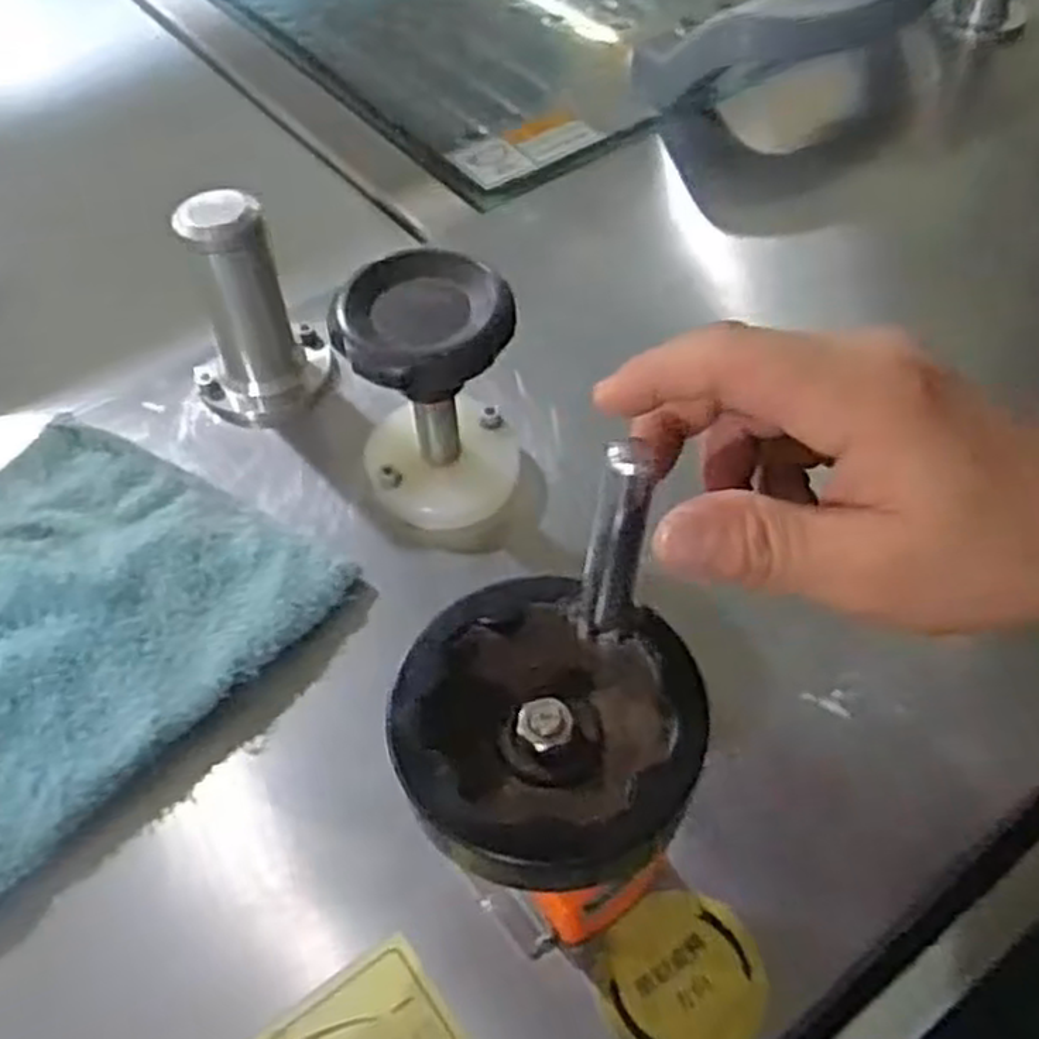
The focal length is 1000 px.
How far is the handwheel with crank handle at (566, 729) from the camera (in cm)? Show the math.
Endpoints: (387, 746), (655, 482)
Physical size ≈ 10.8 cm
Apparent size = √((655 - 387)² + (746 - 482)²) = 376 px
Depth = focal length × physical size / apparent size = 1000 × 10.8 / 376 = 28.7 cm
